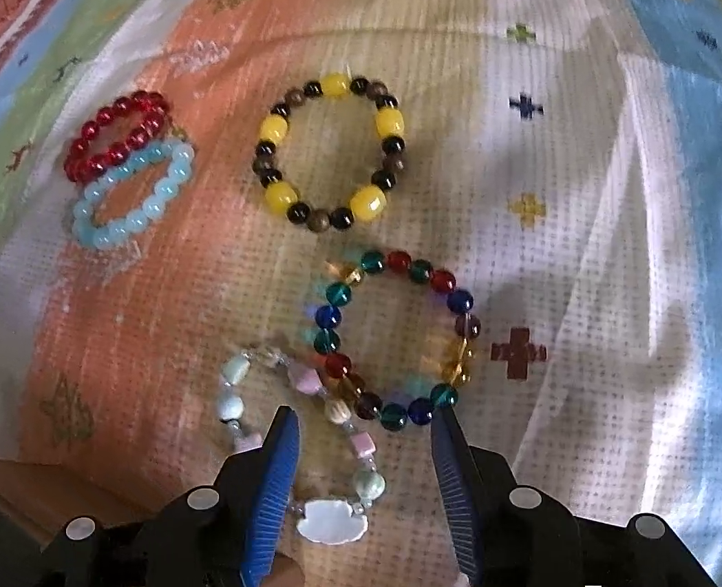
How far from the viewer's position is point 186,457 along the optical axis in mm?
147

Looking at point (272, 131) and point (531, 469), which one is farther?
point (272, 131)

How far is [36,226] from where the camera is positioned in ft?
0.652

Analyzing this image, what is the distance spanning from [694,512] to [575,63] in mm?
217

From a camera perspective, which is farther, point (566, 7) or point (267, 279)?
point (566, 7)

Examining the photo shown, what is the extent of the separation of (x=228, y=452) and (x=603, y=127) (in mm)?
213

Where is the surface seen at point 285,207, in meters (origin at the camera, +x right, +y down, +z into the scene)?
(-0.031, -0.036, 0.173)

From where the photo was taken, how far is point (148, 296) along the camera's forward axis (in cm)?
17.3

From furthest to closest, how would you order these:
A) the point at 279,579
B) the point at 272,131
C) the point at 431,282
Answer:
the point at 272,131, the point at 431,282, the point at 279,579

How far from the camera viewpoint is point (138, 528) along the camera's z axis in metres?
0.070

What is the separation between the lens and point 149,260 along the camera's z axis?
0.587ft

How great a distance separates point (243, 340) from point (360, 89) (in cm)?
12.6

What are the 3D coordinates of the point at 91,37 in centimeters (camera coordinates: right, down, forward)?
(-23.5, -22.7, 26.3)

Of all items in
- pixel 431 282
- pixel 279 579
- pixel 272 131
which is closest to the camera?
pixel 279 579

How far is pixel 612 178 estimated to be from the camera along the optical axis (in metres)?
0.155

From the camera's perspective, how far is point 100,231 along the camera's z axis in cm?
18.7

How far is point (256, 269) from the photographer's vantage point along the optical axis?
0.555 ft

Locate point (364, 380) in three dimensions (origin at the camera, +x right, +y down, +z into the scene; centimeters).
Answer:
(0.1, 3.1, 14.8)

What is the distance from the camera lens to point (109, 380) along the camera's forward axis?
0.536 ft

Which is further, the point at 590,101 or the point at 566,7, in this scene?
the point at 566,7

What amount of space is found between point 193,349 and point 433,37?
0.193 m

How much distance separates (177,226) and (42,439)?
0.129 m

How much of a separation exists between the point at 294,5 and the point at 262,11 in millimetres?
22
